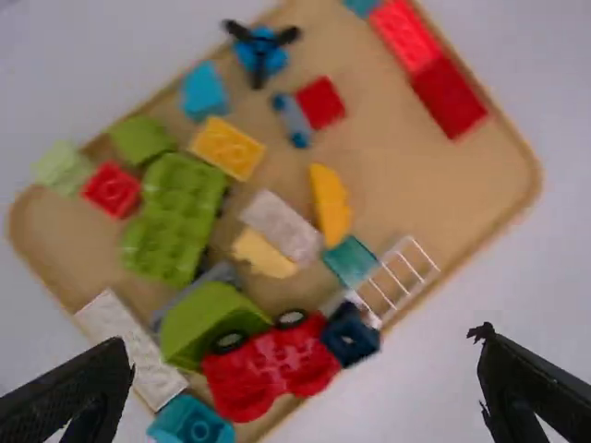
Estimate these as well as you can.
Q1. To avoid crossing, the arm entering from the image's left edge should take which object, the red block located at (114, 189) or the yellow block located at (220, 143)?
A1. The red block.

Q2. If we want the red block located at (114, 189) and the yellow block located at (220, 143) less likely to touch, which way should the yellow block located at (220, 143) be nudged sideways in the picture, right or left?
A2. Right.

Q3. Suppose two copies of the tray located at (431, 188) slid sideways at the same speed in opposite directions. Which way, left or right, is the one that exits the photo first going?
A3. Right.

